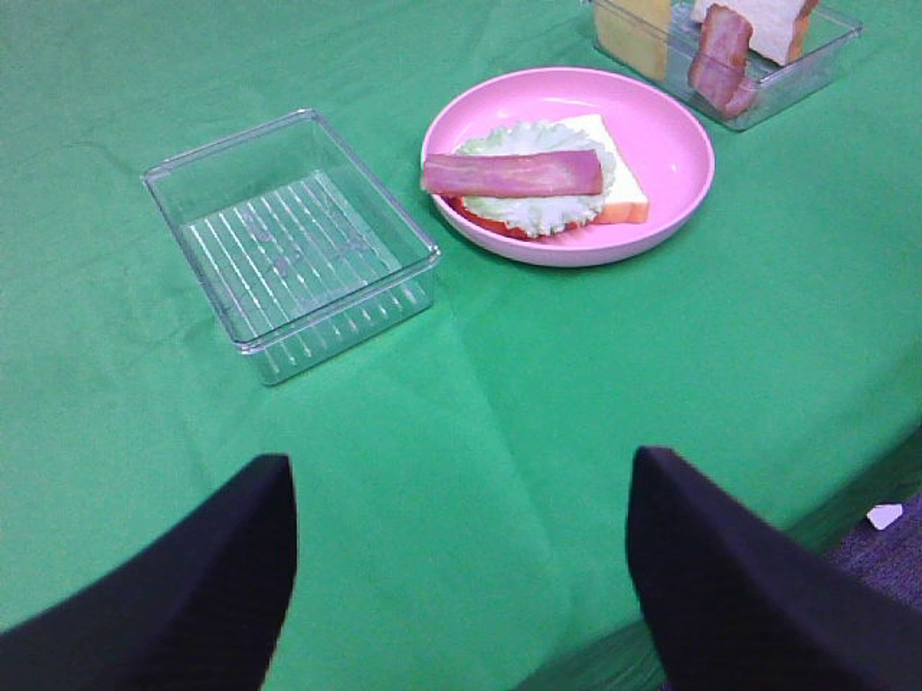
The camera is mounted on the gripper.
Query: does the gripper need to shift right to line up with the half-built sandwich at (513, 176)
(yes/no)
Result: Yes.
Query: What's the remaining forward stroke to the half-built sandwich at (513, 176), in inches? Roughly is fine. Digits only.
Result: 16
